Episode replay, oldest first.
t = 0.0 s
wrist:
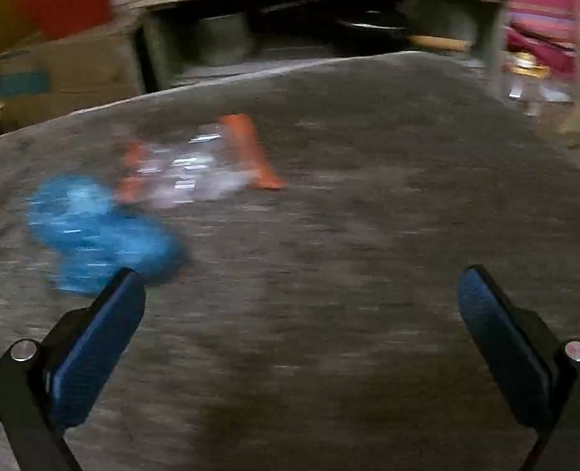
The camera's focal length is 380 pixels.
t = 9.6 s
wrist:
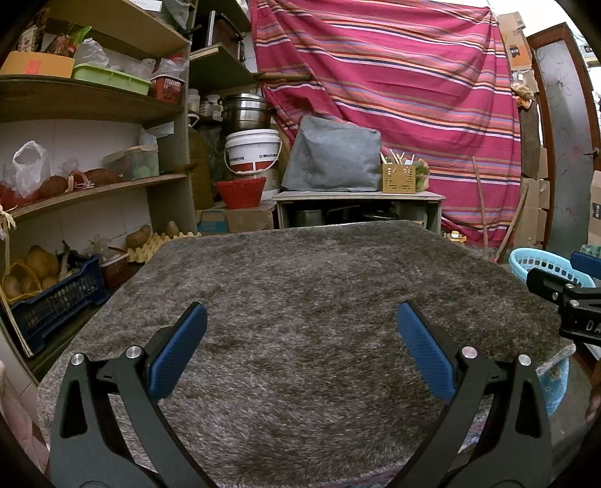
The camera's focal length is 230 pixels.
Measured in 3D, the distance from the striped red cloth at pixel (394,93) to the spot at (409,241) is 1115 millimeters.
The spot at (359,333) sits 235 millimeters from the camera.
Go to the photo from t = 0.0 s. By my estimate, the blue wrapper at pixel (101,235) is 207 millimeters from the camera.
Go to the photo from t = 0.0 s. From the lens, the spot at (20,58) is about 555 millimeters away.
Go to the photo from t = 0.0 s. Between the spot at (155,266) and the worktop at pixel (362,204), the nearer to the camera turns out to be the spot at (155,266).
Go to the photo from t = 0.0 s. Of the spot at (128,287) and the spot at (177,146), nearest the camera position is the spot at (128,287).
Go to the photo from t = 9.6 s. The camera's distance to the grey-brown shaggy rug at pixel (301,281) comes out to 366 millimeters.
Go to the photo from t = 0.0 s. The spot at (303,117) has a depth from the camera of 333 millimeters.
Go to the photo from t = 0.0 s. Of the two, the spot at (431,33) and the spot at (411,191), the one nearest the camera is the spot at (411,191).
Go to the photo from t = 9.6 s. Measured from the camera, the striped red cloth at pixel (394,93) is 1111 millimeters away.
